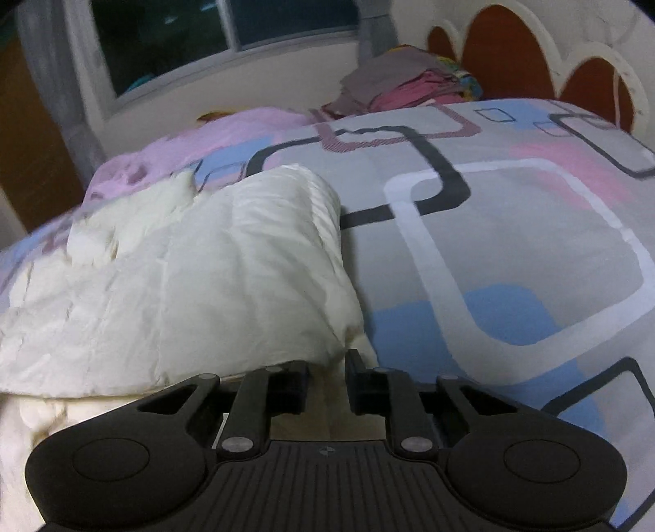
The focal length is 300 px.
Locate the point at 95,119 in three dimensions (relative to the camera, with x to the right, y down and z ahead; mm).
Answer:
(-1414, -1013, 1243)

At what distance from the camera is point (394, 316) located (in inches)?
7.50

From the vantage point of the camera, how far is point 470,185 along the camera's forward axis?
0.280 metres

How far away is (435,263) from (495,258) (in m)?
0.050

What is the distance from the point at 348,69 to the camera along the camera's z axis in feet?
4.741

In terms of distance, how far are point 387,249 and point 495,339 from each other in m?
0.108

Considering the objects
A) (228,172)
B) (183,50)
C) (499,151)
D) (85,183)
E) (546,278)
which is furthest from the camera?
(85,183)

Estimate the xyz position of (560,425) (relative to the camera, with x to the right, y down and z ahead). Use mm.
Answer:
(57, 34, 52)

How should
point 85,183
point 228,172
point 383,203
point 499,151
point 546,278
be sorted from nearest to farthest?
point 546,278 → point 383,203 → point 499,151 → point 228,172 → point 85,183

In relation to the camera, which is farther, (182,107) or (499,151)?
(182,107)

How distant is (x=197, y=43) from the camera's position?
1202 millimetres

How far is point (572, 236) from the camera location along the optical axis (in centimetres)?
20.6

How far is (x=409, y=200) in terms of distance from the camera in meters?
0.274

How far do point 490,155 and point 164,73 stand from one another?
1.836 m

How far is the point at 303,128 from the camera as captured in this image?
47.7 centimetres

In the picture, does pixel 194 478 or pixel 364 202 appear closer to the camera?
pixel 194 478

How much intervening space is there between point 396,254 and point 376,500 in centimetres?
20.0

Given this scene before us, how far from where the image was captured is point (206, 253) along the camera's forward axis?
16.4cm

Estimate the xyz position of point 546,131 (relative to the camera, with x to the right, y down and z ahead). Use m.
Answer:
(0.372, -0.261, 0.367)

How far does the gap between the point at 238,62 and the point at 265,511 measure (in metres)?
1.868

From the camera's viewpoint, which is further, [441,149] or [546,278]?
[441,149]

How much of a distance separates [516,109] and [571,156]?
0.216 metres

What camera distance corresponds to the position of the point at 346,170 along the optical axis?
1.108 ft
